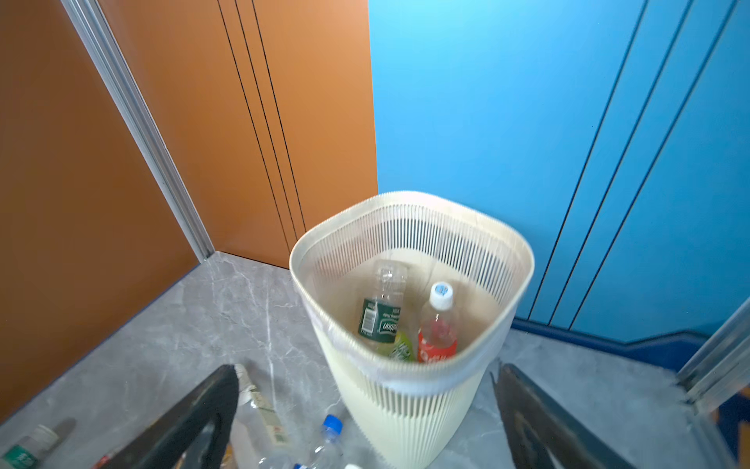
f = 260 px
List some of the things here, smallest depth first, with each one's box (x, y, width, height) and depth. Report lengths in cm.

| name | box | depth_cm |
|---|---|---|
| white plastic basket | [289, 192, 245, 277] | 26.0 |
| bottle with red label | [418, 282, 39, 81] | 39.1 |
| bottle with blue cap | [294, 414, 49, 55] | 41.0 |
| bottle with green label | [357, 260, 56, 101] | 43.0 |
| clear plastic bottle | [230, 364, 62, 105] | 43.3 |

